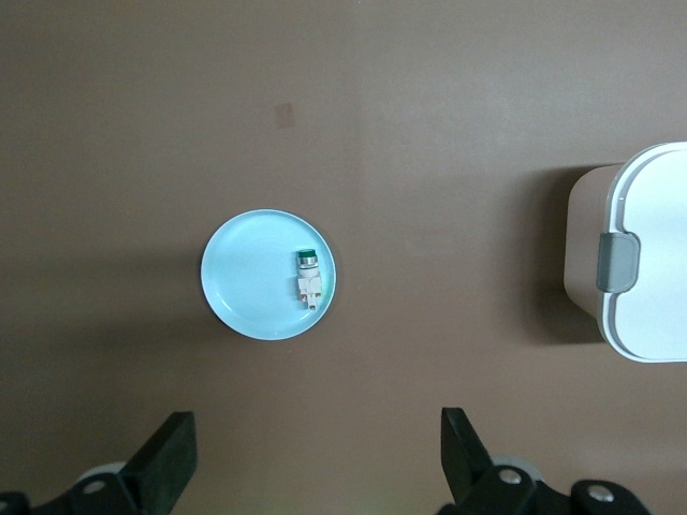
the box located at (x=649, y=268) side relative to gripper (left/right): right
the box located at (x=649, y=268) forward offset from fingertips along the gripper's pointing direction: 27.5 centimeters
